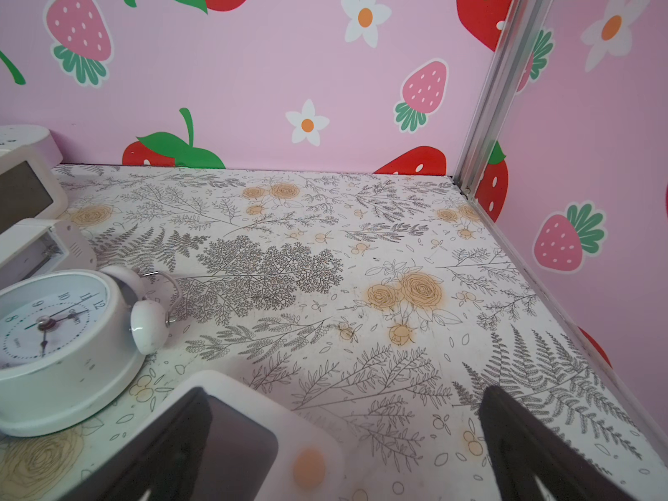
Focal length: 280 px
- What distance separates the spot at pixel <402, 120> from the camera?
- The depth is 41.9cm.
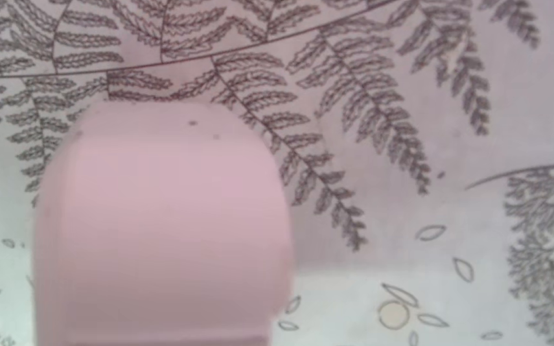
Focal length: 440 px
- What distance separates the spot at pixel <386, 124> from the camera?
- The depth is 11.3cm.
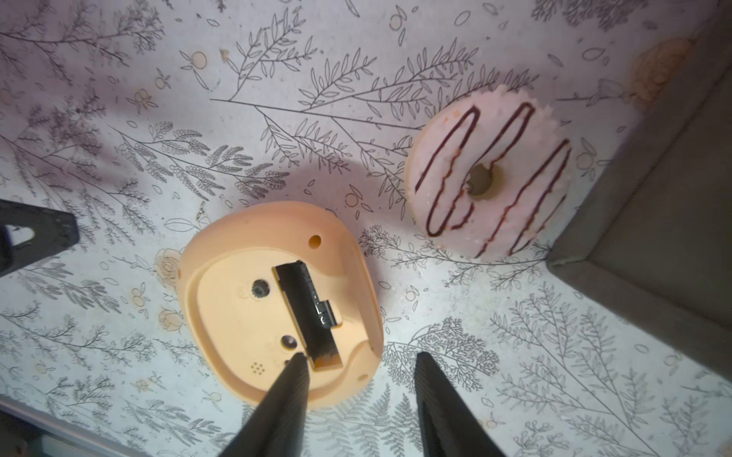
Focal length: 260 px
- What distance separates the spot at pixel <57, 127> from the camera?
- The depth is 16.0cm.
